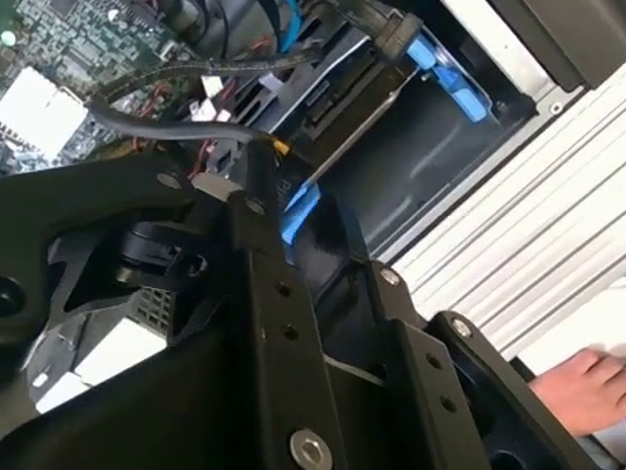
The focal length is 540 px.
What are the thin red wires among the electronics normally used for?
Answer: They are normally used to carry electrical power or signals between parts.
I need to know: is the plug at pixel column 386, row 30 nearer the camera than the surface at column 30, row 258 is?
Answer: no
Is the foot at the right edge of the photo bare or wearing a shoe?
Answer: The foot is bare.
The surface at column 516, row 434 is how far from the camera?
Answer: 10.1 cm
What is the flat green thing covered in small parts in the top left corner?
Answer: It is a circuit board.
